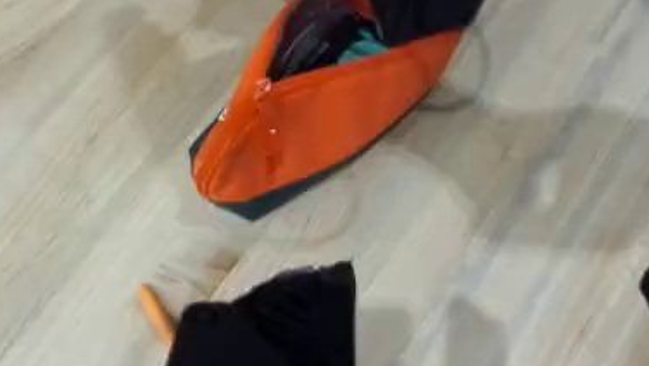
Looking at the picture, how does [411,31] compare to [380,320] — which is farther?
[380,320]

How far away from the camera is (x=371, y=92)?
440 millimetres

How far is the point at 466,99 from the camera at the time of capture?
0.53 metres

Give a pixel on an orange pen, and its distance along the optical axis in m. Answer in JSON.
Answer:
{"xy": [156, 313], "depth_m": 0.455}

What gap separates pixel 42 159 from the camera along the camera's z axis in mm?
488

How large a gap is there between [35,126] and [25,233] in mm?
83

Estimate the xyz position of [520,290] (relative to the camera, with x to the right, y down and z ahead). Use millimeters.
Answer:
(154, 85, 483)

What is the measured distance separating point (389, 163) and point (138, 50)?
8.57 inches

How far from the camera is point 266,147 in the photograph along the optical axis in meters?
0.43

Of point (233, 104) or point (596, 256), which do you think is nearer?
point (233, 104)

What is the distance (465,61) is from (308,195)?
0.583 ft

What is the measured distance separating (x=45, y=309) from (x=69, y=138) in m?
0.13

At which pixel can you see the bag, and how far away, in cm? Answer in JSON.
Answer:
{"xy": [311, 106], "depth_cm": 42.3}

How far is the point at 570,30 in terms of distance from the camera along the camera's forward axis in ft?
1.80

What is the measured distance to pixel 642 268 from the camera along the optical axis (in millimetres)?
493

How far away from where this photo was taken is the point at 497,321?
0.47m

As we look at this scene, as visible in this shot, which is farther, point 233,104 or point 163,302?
point 163,302

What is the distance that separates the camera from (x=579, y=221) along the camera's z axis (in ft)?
1.65

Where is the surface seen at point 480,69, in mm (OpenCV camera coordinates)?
(132, -95, 532)
